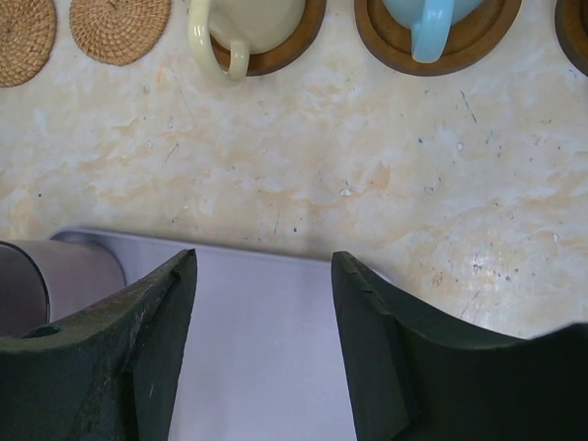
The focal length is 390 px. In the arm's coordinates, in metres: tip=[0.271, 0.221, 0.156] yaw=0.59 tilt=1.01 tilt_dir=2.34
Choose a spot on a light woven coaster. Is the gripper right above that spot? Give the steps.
Light woven coaster: pixel (121, 4)
Spot straight below the gripper: (318, 255)
Gap right in the image ≈ -0.165 m
Gap up in the image ≈ 0.213 m
Image right, in the arm's axes = (cos(yaw), sin(yaw)) = (cos(0.59), sin(0.59)) = (0.831, 0.556)
Image up, in the arm's axes = (-sin(yaw), cos(yaw)) = (-0.556, 0.831)
Move = gap right · image right + gap up · image up = -0.165 · (0.831, 0.556) + 0.213 · (-0.556, 0.831) = (-0.256, 0.085) m
New position = tip + move = (0.271, 0.221) + (-0.256, 0.085) = (0.015, 0.306) m
Length of the move = √((-0.256)² + 0.085²) = 0.270 m
Lined up (within 0.02 m)? 0.270 ≥ 0.02, so no
